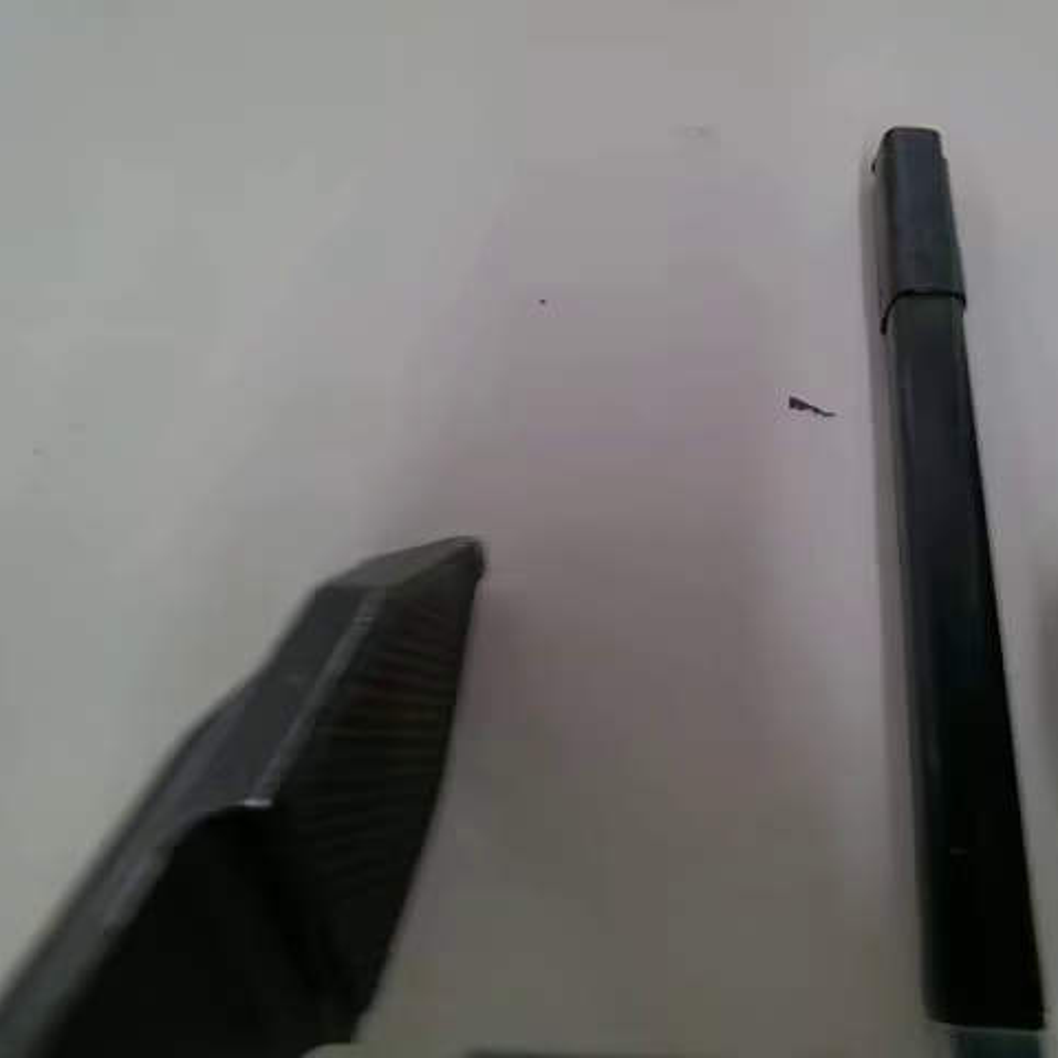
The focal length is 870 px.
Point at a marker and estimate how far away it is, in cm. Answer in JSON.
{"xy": [944, 640], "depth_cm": 9.5}
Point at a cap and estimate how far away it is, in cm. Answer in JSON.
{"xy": [915, 210], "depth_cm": 12.3}
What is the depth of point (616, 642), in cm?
10.5
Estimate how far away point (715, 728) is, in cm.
10.0
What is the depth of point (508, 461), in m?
0.119
